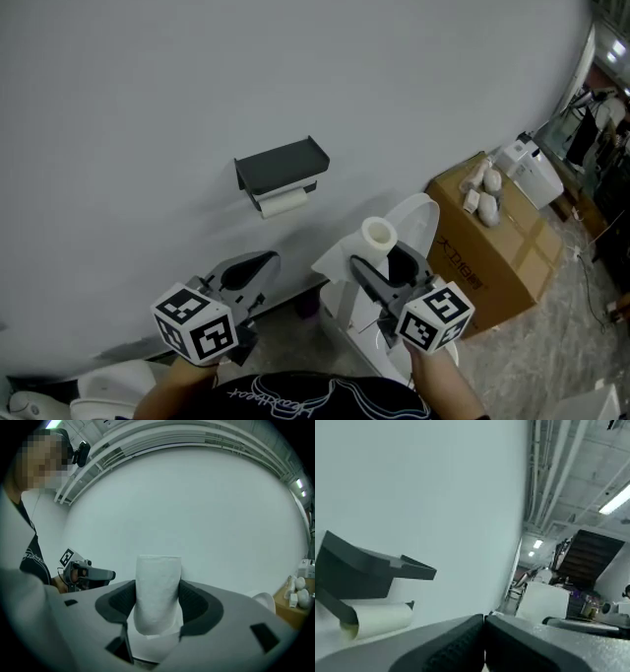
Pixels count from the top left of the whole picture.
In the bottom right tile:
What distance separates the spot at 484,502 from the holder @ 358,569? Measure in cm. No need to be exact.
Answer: Best guess: 68 centimetres.
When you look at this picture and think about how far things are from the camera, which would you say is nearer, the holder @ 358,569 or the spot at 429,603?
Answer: The holder @ 358,569, I think.
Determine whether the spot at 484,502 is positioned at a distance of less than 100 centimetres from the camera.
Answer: yes
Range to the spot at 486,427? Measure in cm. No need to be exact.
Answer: The camera is 54 centimetres from the spot at 486,427.
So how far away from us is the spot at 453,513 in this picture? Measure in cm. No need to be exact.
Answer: Estimated at 52 centimetres.
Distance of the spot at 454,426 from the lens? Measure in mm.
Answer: Estimated at 369 millimetres.
